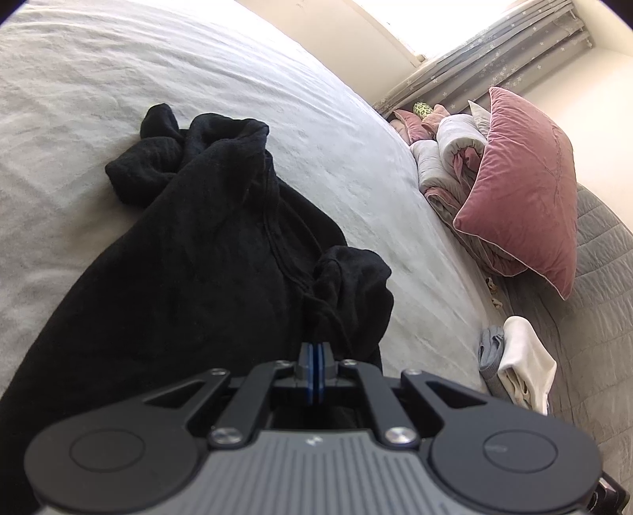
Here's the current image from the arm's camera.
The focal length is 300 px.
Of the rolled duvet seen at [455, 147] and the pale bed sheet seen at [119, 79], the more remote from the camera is the rolled duvet.
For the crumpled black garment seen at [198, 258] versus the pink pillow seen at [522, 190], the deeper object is the pink pillow.
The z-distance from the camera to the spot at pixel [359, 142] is 23 inches.
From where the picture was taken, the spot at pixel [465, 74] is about 62 inches away.
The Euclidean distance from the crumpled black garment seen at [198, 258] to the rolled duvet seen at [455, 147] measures 34 inches.
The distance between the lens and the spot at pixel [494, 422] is 2 inches.
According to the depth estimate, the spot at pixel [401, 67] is 68 inches from the camera.
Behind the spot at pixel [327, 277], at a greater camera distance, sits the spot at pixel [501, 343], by 9 inches.
